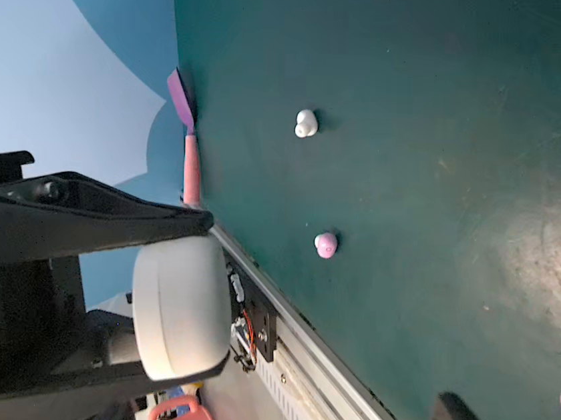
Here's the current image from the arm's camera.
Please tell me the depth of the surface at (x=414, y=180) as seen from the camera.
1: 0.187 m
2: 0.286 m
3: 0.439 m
2
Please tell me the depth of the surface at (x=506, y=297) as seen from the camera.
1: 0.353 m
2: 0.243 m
2
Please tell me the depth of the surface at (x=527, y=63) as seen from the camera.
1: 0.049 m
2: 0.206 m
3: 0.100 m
2
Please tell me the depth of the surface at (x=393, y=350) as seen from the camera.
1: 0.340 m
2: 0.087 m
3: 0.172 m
1
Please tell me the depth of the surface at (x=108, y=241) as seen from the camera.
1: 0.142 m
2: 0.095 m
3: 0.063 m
1
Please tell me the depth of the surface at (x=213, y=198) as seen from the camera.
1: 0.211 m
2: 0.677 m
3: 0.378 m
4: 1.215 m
2
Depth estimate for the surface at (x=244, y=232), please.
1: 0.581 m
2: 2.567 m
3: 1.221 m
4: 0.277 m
1
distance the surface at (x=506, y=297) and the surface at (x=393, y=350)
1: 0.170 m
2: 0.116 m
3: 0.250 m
2
